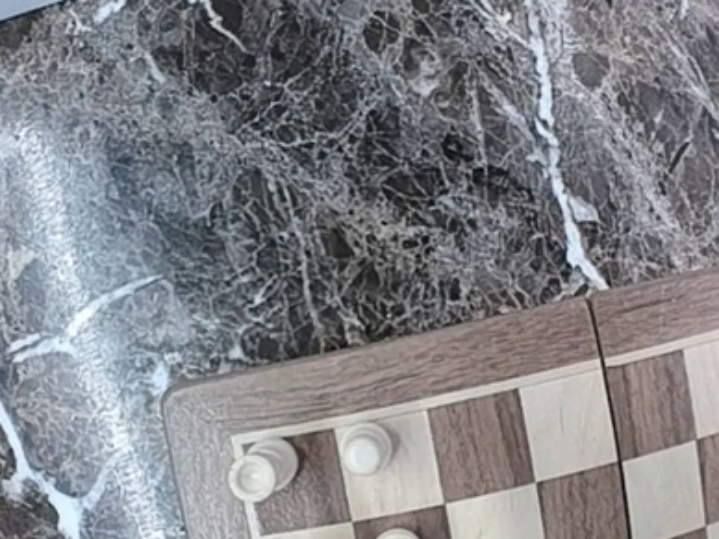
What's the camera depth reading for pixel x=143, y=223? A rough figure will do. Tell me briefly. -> Close to 23 cm.
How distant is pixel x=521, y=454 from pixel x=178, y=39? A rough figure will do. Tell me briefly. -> roughly 21 cm
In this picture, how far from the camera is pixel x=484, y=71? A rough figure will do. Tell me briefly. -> Somewhere near 24 cm.
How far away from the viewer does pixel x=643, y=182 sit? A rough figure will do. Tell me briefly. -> Looks like 23 cm.
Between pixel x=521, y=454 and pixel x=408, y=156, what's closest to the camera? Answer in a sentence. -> It's pixel x=521, y=454.
